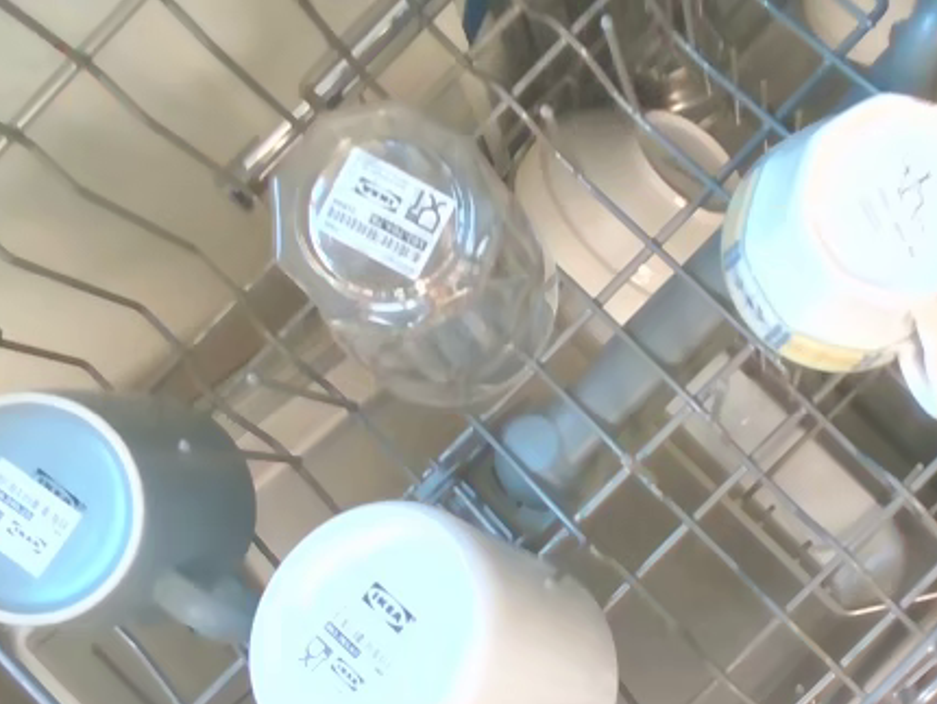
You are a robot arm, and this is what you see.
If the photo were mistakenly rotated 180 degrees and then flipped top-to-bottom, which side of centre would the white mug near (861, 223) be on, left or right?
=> left
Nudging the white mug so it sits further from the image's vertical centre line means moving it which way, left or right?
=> right
